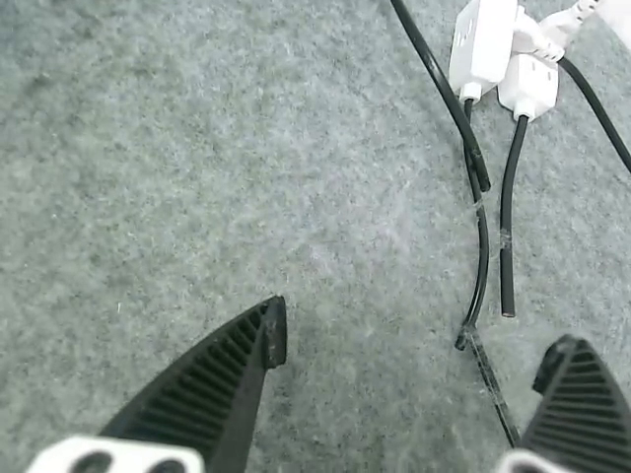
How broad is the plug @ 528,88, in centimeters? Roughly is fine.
3 centimeters.
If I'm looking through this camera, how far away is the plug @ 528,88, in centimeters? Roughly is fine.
23 centimeters.
